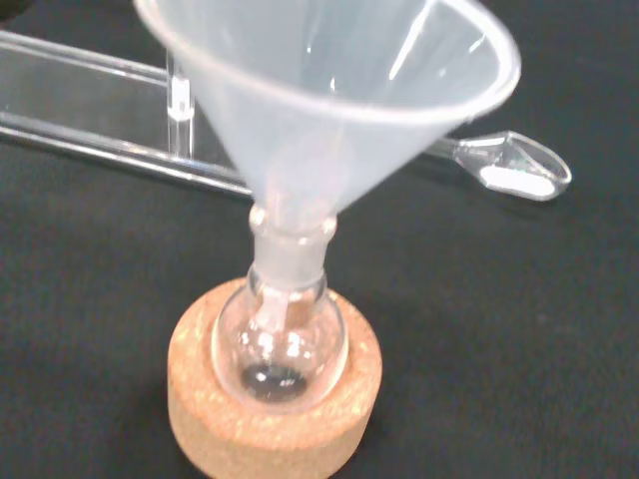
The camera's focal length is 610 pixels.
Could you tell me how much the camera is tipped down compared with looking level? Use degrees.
41 deg
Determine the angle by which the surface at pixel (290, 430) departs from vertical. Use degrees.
83 deg
